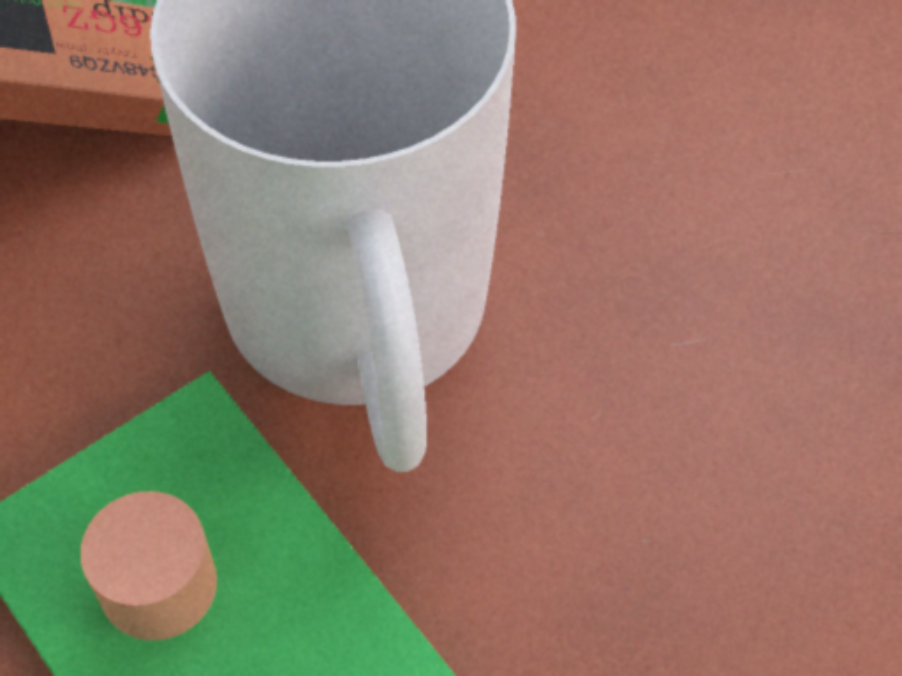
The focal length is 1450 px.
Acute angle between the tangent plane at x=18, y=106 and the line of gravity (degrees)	0
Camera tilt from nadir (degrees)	32
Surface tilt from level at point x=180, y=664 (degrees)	0
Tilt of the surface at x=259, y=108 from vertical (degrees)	2
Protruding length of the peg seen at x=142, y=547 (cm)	2.2
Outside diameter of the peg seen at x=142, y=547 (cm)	2.8
